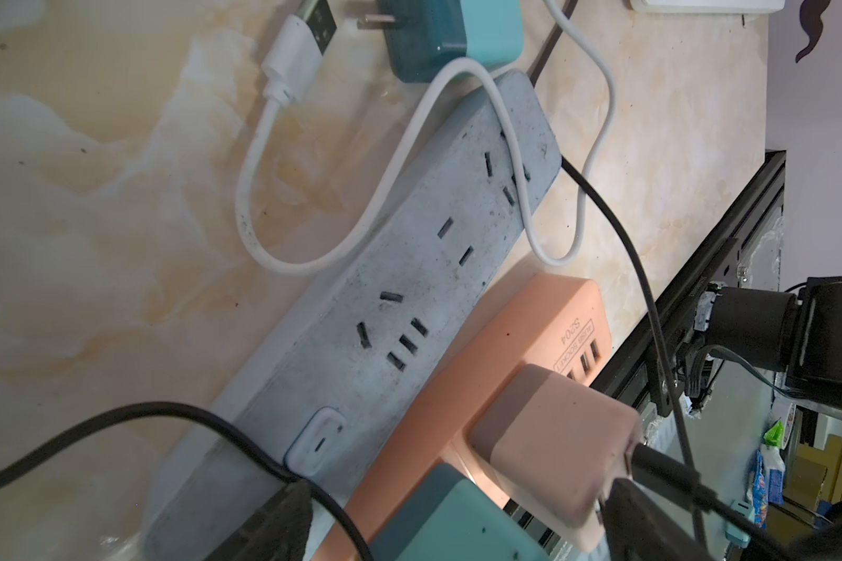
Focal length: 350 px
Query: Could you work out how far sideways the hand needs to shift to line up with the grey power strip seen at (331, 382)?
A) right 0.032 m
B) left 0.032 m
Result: B
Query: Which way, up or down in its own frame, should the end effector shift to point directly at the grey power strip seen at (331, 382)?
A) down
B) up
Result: B
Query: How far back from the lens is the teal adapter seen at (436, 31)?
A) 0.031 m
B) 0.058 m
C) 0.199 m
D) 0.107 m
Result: D
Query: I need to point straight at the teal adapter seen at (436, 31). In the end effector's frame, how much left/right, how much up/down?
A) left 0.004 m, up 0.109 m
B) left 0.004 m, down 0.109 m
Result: A
